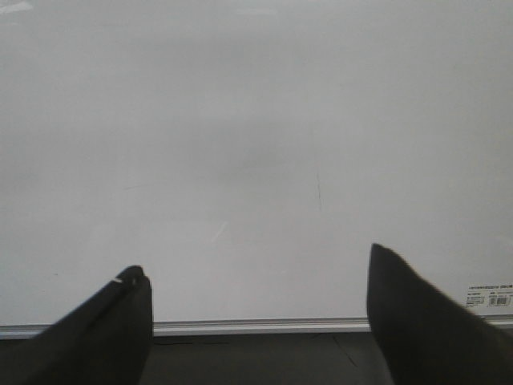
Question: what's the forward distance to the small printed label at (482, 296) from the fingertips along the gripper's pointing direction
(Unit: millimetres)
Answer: 244 mm

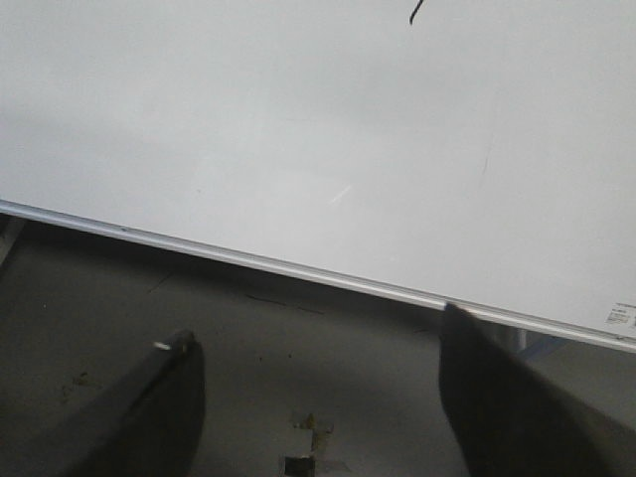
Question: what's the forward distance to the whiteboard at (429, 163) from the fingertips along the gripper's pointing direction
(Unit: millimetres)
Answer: 326 mm

